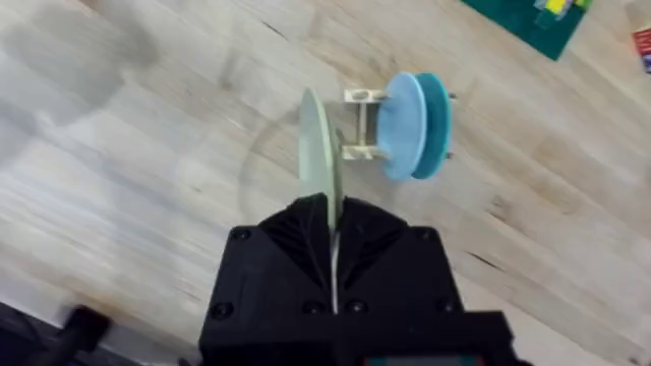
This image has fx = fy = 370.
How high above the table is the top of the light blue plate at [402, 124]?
approximately 11.5 cm
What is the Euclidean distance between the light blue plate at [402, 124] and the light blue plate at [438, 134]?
approximately 4.3 cm
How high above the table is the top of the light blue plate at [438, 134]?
approximately 11.6 cm
